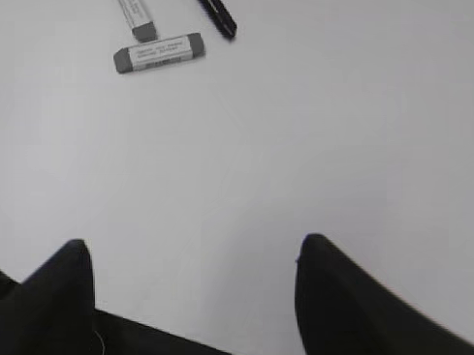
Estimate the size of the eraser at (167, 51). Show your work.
Physical size ≈ 6.5 cm
Endpoints: (114, 62), (204, 44)
Size in the image = √((204 - 114)² + (62 - 44)²) = 92 px
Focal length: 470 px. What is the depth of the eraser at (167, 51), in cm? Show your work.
Distance = focal length × physical size / size in the image = 470 × 6.5 / 92 = 33.2 cm
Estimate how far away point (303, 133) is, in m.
0.35
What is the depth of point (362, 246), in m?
0.34
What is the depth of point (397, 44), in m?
0.37
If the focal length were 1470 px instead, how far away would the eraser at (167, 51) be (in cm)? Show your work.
Distance = focal length × physical size / size in the image = 1470 × 6.5 / 92 = 103.9 cm
